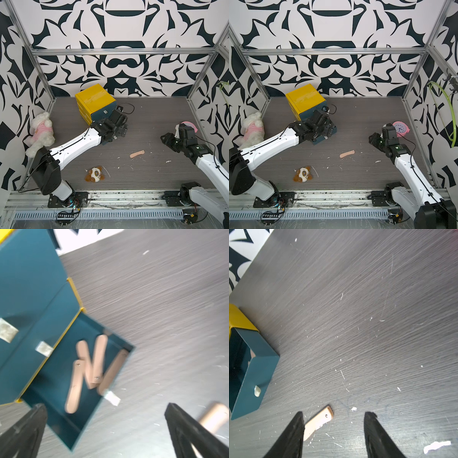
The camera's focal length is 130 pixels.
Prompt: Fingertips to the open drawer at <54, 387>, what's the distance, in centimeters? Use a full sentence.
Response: From the fingertips, the distance to the open drawer at <54, 387> comes to 22 cm.

